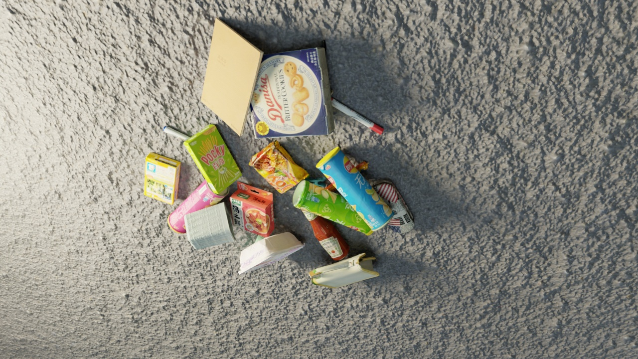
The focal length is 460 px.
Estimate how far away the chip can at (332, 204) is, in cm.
114.1
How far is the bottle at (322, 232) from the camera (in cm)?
122.2
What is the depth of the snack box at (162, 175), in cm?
125.3
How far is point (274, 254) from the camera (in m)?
1.225
